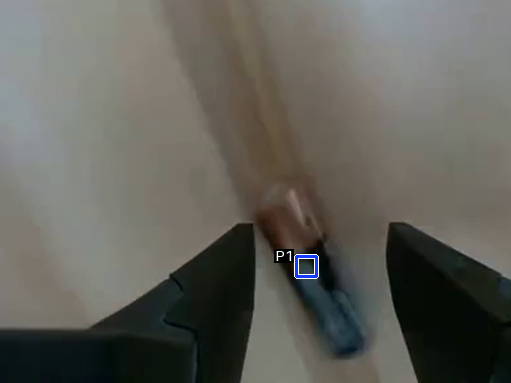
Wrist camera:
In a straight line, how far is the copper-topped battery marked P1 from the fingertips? The gap between the jaw tips and the copper-topped battery marked P1 is about 1.4 centimeters.
